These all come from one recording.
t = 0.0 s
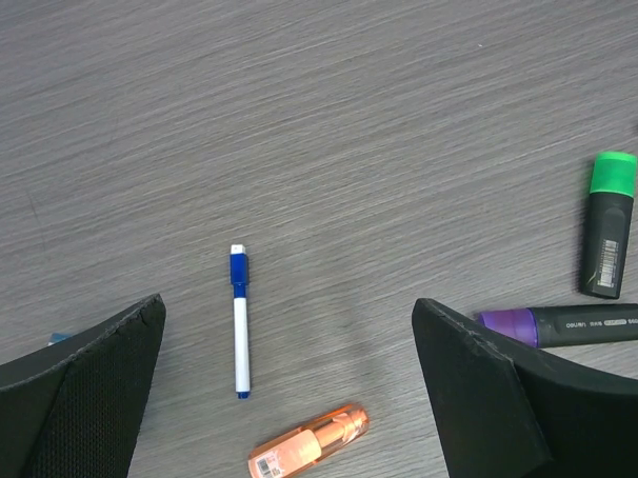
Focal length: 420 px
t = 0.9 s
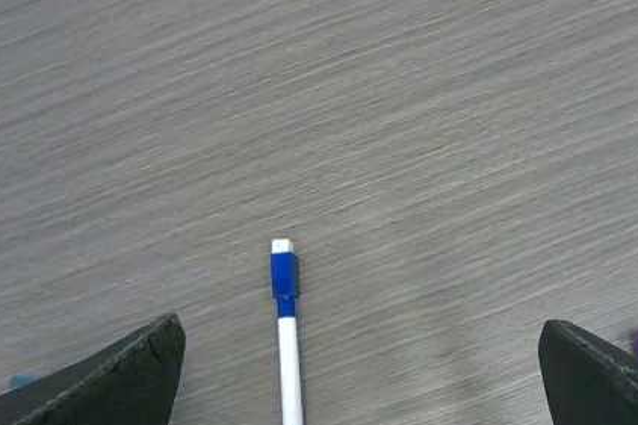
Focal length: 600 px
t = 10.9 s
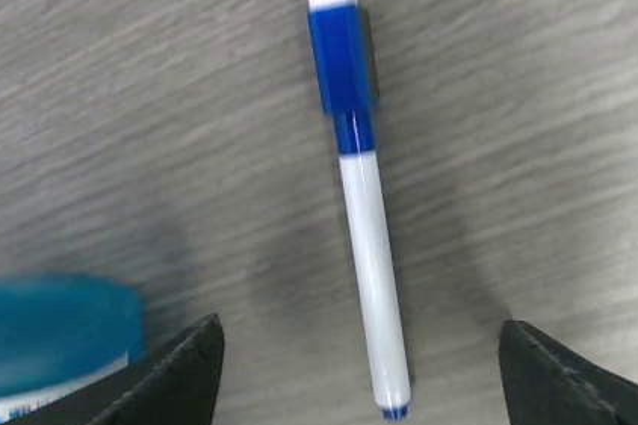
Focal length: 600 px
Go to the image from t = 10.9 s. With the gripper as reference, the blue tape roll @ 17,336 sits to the left.
